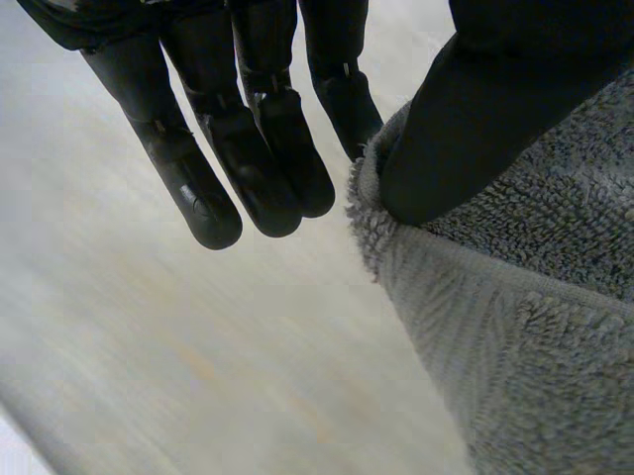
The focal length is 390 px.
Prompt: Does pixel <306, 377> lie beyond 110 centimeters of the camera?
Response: no

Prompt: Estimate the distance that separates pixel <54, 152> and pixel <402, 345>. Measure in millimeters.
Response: About 656 millimeters.

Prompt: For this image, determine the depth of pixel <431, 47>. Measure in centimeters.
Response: Roughly 65.3 centimeters from the viewpoint.

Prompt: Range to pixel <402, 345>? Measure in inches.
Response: That's 20.0 inches.

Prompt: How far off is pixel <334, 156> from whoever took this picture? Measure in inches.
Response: Looks like 23.9 inches.

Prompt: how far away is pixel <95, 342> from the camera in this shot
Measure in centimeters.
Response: 56.0 centimeters.

